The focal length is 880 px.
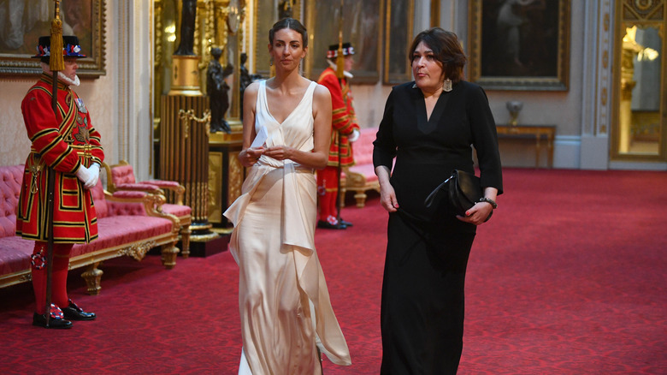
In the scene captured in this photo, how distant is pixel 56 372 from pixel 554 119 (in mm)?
15961

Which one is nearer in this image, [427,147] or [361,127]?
[427,147]

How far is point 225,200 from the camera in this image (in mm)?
8883

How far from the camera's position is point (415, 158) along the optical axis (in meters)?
3.74

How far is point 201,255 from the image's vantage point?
822 cm

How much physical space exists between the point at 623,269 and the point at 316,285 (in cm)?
470

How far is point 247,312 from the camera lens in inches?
156

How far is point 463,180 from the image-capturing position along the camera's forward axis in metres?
3.56

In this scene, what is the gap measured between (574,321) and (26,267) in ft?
12.1

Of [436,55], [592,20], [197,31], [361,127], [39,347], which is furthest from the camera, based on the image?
[592,20]

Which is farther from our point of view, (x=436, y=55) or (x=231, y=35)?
(x=231, y=35)

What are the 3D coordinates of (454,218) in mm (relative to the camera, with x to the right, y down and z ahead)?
(514, 133, 3725)

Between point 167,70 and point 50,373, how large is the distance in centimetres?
484

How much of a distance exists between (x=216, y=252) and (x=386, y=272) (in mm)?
4871

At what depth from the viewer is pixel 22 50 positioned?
692 centimetres

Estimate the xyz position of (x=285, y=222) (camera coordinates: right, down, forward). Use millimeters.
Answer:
(-218, 156, 3947)

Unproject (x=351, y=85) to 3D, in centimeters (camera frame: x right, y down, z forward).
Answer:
(31, -173, 1484)

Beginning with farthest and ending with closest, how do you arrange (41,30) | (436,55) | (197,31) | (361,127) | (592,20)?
1. (592,20)
2. (361,127)
3. (197,31)
4. (41,30)
5. (436,55)

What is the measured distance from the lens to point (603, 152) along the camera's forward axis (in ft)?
61.4

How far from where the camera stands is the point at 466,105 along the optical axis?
146 inches

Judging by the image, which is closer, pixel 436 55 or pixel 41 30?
pixel 436 55

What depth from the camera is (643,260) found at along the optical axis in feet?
27.3

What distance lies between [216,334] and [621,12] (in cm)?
1539
